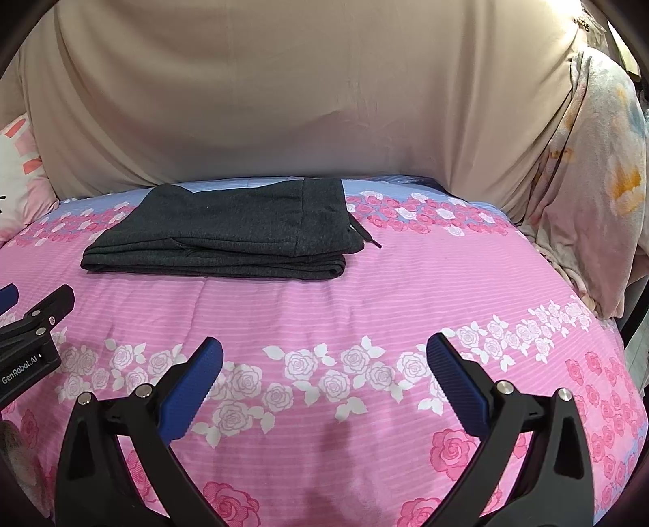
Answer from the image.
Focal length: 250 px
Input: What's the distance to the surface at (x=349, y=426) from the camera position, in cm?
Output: 12.9 cm
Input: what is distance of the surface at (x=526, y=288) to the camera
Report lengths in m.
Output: 0.260 m
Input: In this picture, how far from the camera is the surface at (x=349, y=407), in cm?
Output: 14.0 cm
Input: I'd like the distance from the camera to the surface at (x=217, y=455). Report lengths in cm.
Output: 10.2 cm
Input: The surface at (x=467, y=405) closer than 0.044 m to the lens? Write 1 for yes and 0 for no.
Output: 0
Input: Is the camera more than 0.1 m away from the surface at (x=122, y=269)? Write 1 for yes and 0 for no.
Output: 1
